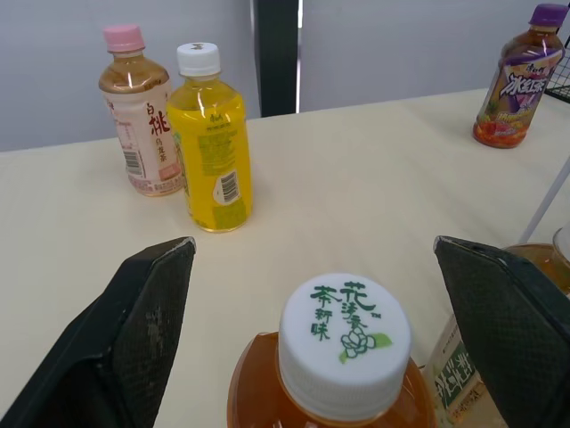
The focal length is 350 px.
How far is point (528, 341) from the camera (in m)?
0.065
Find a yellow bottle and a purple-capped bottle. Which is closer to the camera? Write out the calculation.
Yellow bottle: pixel (205, 109), depth ~ 25.7 cm
Purple-capped bottle: pixel (531, 57), depth ~ 37.0 cm
Depths: 25.7 < 37.0
Closer: yellow bottle
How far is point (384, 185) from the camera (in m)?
0.380
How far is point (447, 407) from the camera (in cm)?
16.9
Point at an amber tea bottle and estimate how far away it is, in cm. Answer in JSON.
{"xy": [337, 367], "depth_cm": 7.1}
